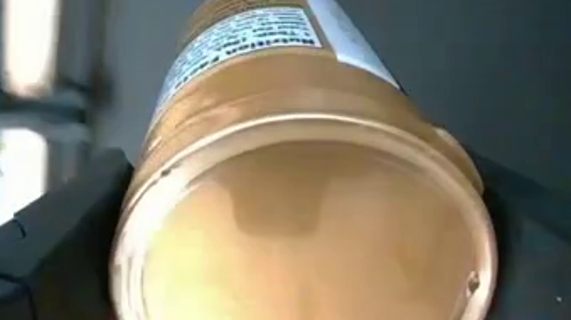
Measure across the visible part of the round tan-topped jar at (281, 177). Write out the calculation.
Real size ≈ 4.9 cm
Opposite edges: (133, 177), (479, 177)
Size in pixels = 479 - 133 = 346 px
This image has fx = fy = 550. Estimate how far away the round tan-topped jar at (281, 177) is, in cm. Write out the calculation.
Distance = focal length × real size / size in pixels = 550 × 4.9 / 346 = 7.8 cm
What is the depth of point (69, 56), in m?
0.258
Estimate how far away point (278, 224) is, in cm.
7.8
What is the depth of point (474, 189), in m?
0.076
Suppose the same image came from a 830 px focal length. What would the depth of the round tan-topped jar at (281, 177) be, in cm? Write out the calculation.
Distance = focal length × real size / size in pixels = 830 × 4.9 / 346 = 11.8 cm
